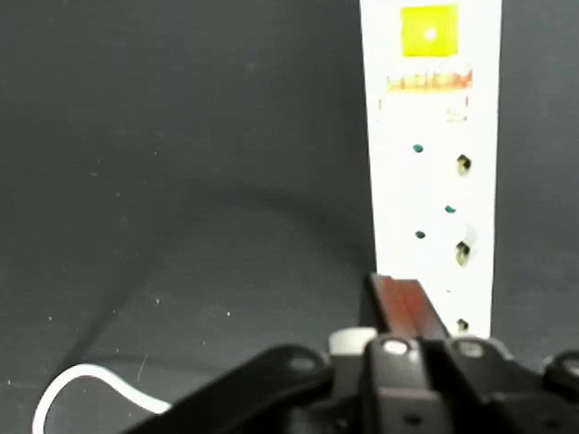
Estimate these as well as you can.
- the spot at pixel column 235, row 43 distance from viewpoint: 0.314 m.
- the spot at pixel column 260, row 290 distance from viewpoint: 0.377 m.
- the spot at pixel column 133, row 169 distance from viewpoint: 0.363 m.
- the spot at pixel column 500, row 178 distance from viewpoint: 0.307 m.
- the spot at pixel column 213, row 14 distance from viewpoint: 0.311 m.
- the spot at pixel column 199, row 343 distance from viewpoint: 0.408 m.
